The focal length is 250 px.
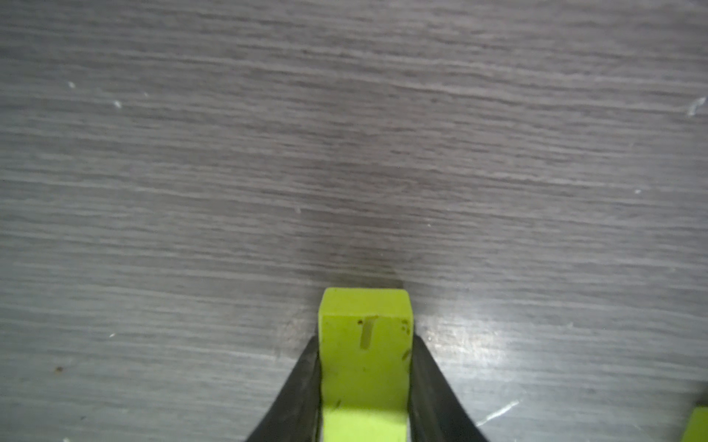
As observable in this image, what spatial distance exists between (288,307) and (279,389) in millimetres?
34

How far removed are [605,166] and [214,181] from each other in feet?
0.415

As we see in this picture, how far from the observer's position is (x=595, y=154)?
0.255 feet

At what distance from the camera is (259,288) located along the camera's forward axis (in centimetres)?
9.0

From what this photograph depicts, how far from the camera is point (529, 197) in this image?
81mm

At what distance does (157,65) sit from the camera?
0.248 feet

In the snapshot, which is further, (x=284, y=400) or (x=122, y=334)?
(x=122, y=334)

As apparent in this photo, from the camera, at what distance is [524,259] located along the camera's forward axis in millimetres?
85

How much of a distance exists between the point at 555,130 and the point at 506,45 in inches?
1.12

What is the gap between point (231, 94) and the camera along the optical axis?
77 mm

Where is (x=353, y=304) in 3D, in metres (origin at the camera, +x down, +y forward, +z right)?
(0.027, 0.078, -0.002)

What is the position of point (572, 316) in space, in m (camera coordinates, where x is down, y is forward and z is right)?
(0.035, 0.089, 0.076)

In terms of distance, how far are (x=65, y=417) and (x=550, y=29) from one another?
22.2cm

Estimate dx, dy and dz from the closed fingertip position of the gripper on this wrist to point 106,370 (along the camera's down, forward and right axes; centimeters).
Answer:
(0.8, 0.3, -10.1)

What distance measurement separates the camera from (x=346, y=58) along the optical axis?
74mm

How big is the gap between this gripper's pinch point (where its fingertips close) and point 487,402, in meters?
0.053

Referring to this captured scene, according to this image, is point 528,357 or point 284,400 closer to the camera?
point 284,400

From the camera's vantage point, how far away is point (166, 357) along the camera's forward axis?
3.79 inches

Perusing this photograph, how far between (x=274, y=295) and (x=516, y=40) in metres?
0.109

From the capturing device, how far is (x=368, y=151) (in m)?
0.079

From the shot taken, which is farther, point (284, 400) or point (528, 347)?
point (528, 347)

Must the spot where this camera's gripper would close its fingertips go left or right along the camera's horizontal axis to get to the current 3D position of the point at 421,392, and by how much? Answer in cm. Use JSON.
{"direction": "right", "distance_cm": 1.7}

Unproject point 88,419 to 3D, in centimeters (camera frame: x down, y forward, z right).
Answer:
(8.1, 10.3, -11.4)

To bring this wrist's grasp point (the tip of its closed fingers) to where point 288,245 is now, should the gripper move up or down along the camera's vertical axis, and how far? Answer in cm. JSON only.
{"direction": "up", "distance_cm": 4.0}

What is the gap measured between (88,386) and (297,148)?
0.126 metres
